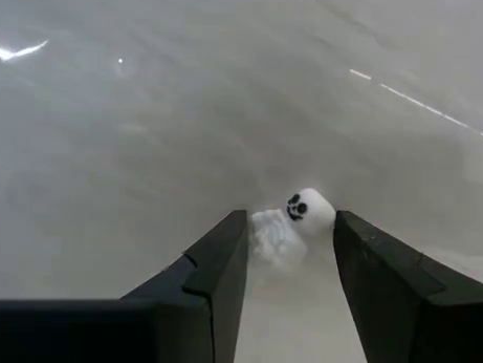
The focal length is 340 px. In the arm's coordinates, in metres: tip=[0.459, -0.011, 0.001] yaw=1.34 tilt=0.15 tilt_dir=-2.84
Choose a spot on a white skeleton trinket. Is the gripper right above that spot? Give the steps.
White skeleton trinket: pixel (291, 226)
Going straight down, the gripper lands at: (300, 232)
Offset right in the picture: about -0.004 m
Offset up in the picture: about 0.002 m
Picture right, in the arm's axes = (cos(yaw), sin(yaw)) = (cos(1.34), sin(1.34)) = (0.229, 0.973)
Picture up, in the arm's axes = (-sin(yaw), cos(yaw)) = (-0.973, 0.229)
Move = offset right * picture right + offset up * picture up = -0.004 * (0.229, 0.973) + 0.002 * (-0.973, 0.229) = (-0.003, -0.003) m
Goal = tip + move = (0.459, -0.011) + (-0.003, -0.003) = (0.456, -0.014) m
Distance to move = sqrt((-0.003)^2 + (-0.003)^2) = 0.004 m
Lined up (within 0.02 m)? 0.004 < 0.02, so yes
